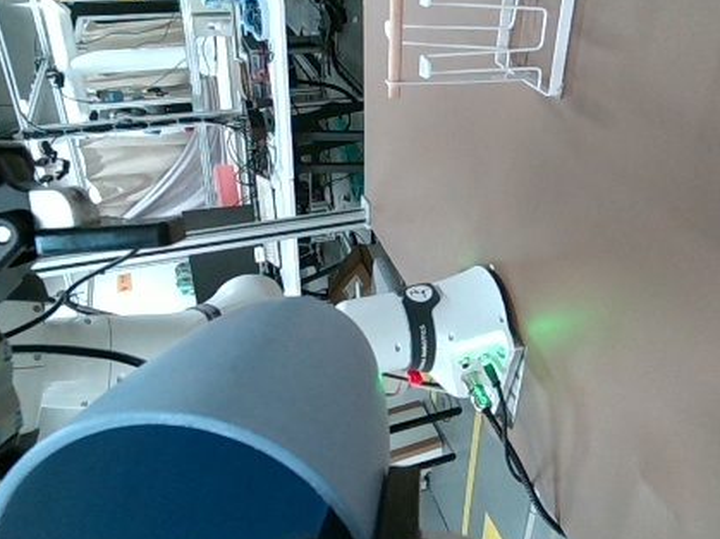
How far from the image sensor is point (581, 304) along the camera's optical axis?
0.77 metres

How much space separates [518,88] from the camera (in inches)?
32.89

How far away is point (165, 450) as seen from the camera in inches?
7.51

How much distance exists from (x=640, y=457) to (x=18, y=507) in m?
0.70

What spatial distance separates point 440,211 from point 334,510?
42.23 inches

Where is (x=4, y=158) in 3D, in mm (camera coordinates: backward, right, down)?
(-334, -170, -53)

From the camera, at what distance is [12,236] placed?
319 mm

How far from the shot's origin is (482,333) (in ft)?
3.08

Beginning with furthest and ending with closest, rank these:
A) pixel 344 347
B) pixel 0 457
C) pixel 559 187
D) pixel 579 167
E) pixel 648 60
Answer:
pixel 559 187
pixel 579 167
pixel 648 60
pixel 0 457
pixel 344 347

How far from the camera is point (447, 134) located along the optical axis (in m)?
1.09

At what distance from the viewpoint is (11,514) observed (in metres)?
0.14

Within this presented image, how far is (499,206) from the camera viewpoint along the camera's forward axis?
94.7cm

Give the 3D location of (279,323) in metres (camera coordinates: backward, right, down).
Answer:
(-0.172, -0.020, 0.014)

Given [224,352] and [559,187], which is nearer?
[224,352]

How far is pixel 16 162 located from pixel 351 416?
26.5 centimetres

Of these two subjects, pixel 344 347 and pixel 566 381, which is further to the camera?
pixel 566 381

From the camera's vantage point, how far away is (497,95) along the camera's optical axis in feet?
2.94

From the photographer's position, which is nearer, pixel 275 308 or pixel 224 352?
pixel 224 352

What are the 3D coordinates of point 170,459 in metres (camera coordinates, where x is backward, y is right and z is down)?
(-0.191, -0.052, 0.053)

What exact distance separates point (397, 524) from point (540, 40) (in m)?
0.74

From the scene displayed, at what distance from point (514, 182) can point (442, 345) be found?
0.821ft

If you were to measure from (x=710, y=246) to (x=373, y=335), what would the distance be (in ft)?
1.61

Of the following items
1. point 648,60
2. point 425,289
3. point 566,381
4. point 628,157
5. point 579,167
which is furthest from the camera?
point 425,289
